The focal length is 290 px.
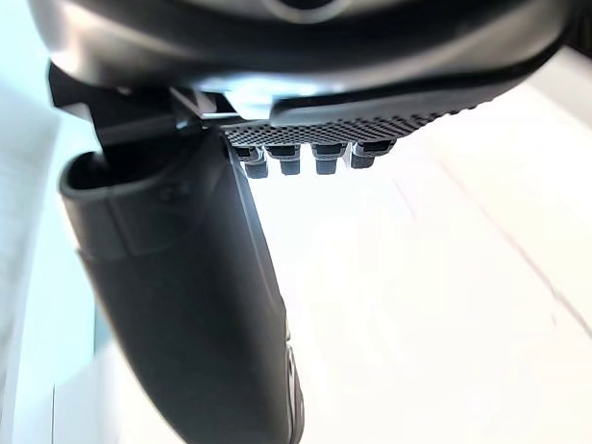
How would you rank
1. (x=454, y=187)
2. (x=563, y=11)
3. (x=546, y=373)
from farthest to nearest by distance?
(x=454, y=187) > (x=546, y=373) > (x=563, y=11)

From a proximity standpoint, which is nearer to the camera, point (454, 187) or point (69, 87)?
point (69, 87)

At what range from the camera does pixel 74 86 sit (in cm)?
5.0

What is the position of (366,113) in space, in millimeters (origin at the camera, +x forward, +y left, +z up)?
(62, -15, 23)

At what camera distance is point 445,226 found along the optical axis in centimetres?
79.9

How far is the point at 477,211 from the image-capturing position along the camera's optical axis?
766 millimetres

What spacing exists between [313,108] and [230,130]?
1.16 inches

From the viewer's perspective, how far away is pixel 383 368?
0.734 metres

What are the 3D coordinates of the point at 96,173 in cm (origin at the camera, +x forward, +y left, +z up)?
(5.0, 3.4, 0.8)

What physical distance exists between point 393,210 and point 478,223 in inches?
9.11

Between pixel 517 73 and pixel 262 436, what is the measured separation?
0.320 feet

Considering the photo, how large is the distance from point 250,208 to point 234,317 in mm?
25

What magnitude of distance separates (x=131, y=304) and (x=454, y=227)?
86.7cm

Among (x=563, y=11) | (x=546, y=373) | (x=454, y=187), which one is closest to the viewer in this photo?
(x=563, y=11)

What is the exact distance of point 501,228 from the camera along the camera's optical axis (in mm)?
719

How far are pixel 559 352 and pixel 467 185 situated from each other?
432mm

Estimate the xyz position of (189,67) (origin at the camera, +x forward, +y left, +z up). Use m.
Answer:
(0.048, 0.017, 0.025)

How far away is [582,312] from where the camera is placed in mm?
554

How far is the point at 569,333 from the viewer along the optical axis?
57.2 cm

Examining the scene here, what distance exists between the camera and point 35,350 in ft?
3.812

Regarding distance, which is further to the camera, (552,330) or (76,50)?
(552,330)

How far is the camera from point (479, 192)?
29.32 inches
